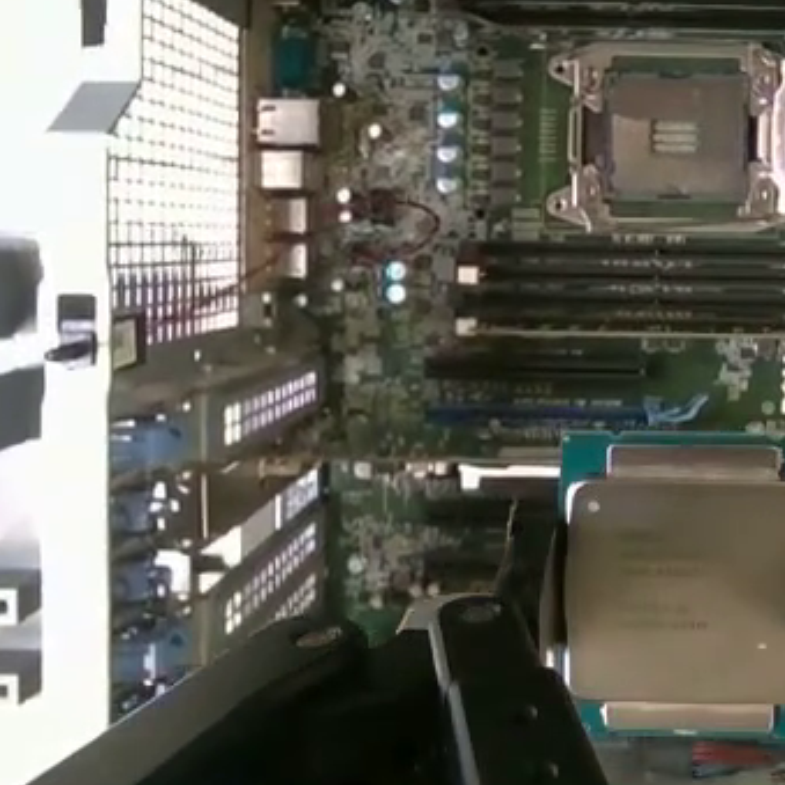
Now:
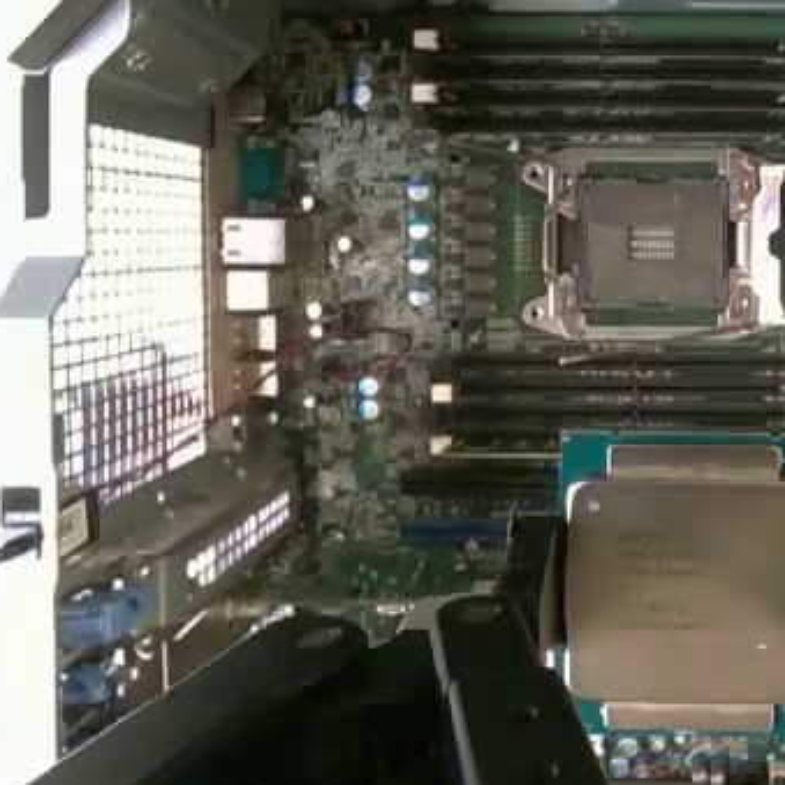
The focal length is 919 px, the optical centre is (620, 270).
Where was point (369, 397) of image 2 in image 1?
[396, 281]
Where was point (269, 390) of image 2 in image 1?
[299, 272]
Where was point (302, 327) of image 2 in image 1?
[331, 214]
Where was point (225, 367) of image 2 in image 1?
[258, 244]
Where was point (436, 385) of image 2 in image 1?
[462, 267]
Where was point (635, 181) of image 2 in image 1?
[659, 76]
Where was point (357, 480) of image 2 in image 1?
[383, 365]
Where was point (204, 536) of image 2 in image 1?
[241, 387]
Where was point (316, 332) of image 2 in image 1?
[345, 217]
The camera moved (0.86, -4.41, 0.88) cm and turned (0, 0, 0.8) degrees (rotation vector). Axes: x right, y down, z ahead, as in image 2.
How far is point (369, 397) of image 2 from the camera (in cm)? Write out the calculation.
In image 1: (396, 281)
Lens distortion: small
Corrected for the turn = (396, 281) rotated by (0, 0, -0.8) degrees = (396, 284)
Shift in y = 284 − 397 = -113 px
Pixels from centre = 284 − 270 = 14 px
Depth = (focal length × move down − pixels from centre × move ahead) / shift = (919 × (-4.41) − 14 × 0.88) / (-113) = (-4052.79 − 12.32) / (-113) = -4065.11 / (-113) = 36.0 cm
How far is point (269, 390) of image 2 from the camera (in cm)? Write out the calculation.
In image 1: (299, 272)
Lens distortion: small
Corrected for the turn = (299, 272) rotated by (0, 0, -0.8) degrees = (299, 276)
Shift in y = 276 − 390 = -114 px
Pixels from centre = 276 − 270 = 6 px
Depth = (focal length × move down − pixels from centre × move ahead) / shift = (919 × (-4.41) − 6 × 0.88) / (-114) = (-4052.79 − 5.28) / (-114) = -4058.07 / (-114) = 35.6 cm
